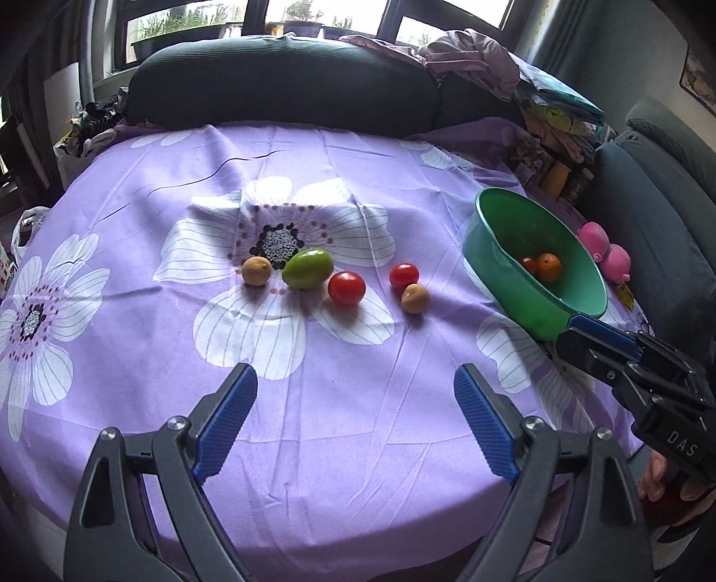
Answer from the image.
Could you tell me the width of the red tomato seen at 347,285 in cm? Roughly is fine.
about 3 cm
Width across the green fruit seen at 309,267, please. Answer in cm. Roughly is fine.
about 4 cm
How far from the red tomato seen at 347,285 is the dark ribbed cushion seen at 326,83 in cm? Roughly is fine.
about 50 cm
